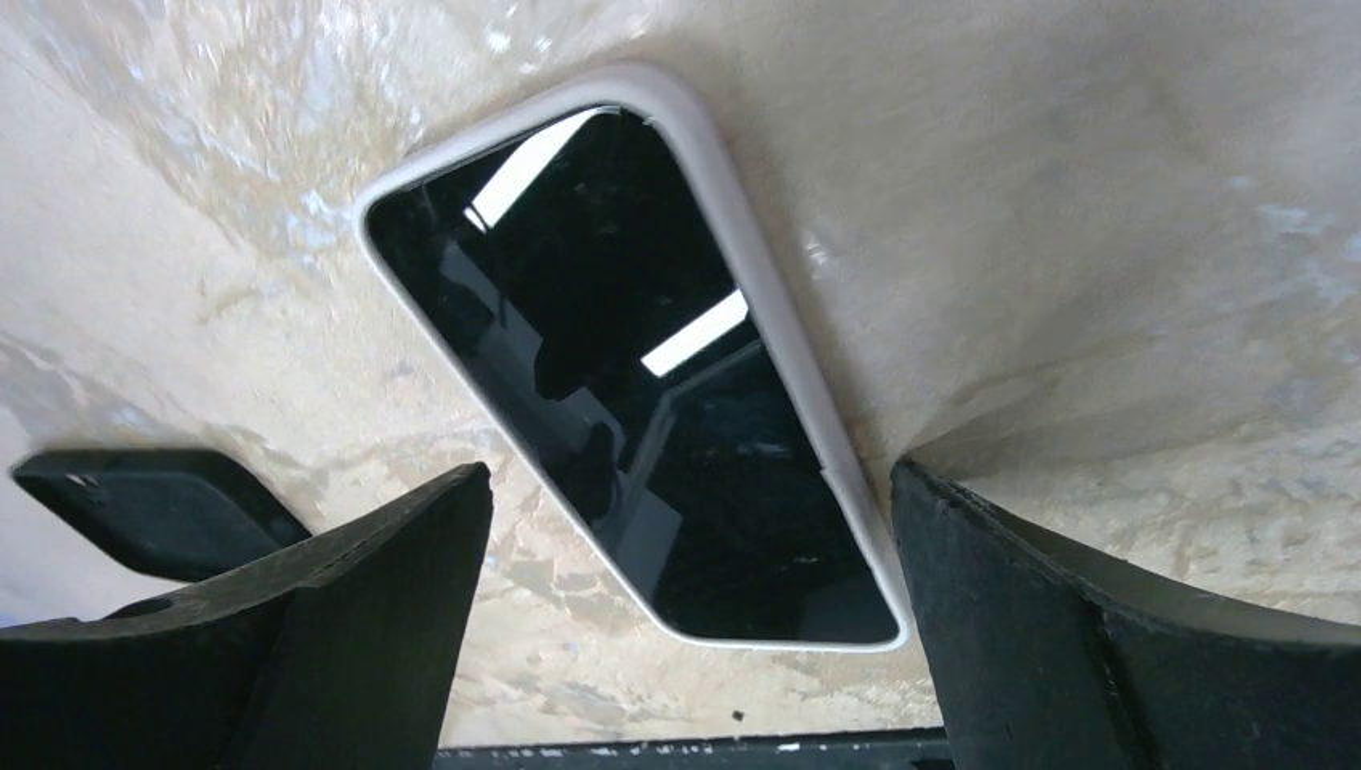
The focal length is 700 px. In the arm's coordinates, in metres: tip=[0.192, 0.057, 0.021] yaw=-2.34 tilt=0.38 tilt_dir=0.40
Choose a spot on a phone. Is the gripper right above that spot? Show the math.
Phone: at (151, 510)
Going straight down, the gripper lands at: (702, 481)
Error right in the image ≈ -0.257 m
Error up in the image ≈ -0.115 m
Image right, in the arm's axes = (cos(yaw), sin(yaw)) = (cos(-2.34), sin(-2.34)) = (-0.696, -0.718)
Image up, in the arm's axes = (-sin(yaw), cos(yaw)) = (0.718, -0.696)
Move = error right × image right + error up × image up = -0.257 × (-0.696, -0.718) + (-0.115) × (0.718, -0.696) = (0.096, 0.265) m
Goal = tip + move = (0.192, 0.057) + (0.096, 0.265) = (0.288, 0.322) m
Length of the move = √(0.096² + 0.265²) = 0.282 m
Lined up (within 0.02 m)? 0.282 ≥ 0.02, so no
